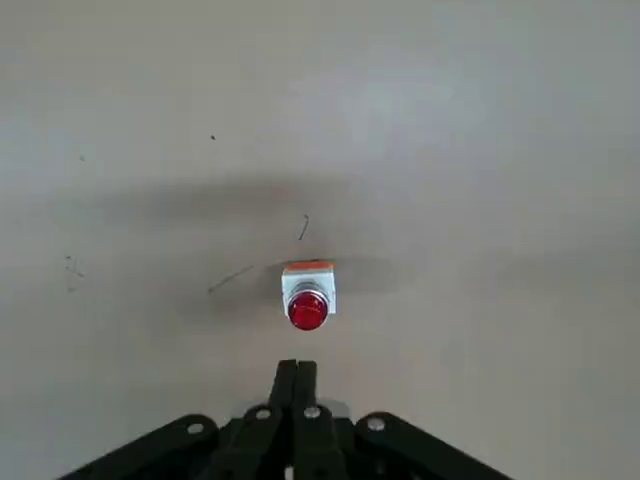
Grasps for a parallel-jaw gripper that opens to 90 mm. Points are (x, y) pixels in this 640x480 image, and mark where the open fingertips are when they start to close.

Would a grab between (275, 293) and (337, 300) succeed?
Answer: Yes

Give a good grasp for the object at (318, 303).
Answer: [[298, 252], [317, 339]]

